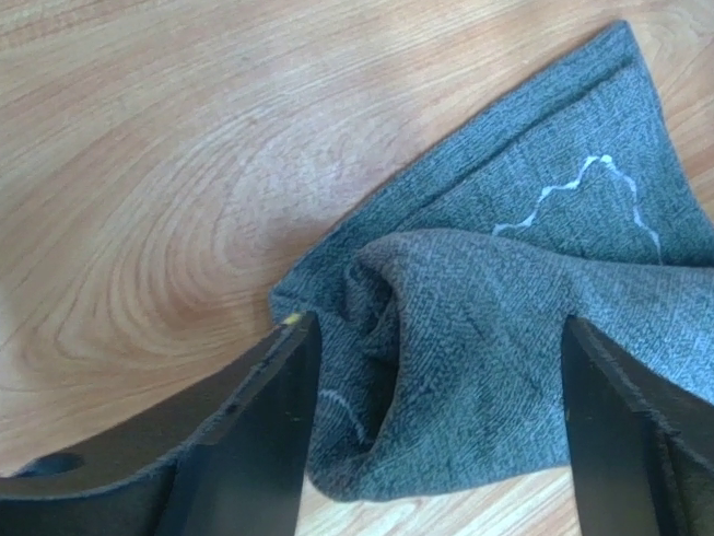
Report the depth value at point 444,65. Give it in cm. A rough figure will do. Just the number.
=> 19
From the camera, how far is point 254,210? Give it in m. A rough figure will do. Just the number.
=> 0.18
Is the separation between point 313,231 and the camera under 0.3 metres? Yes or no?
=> yes
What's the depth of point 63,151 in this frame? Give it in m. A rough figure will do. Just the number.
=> 0.16
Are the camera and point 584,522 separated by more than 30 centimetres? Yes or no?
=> no
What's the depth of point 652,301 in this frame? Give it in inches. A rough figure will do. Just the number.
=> 7
